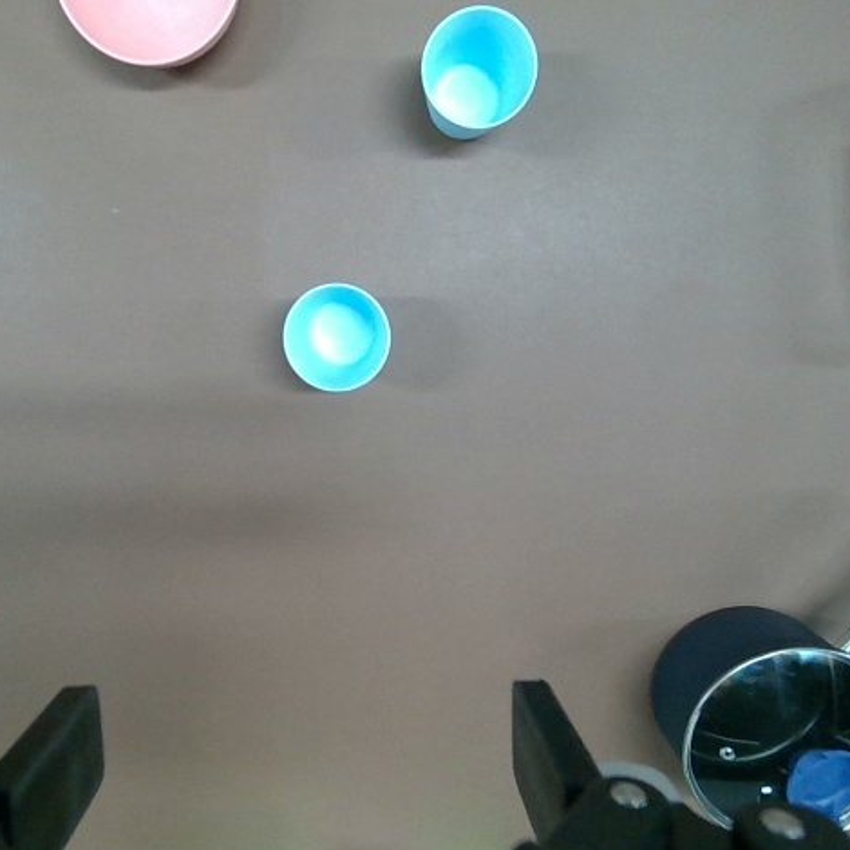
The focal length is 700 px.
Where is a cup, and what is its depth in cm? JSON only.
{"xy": [481, 62], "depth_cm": 52.7}
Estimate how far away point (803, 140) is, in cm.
53.6
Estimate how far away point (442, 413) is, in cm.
59.0
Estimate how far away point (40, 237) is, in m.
0.575
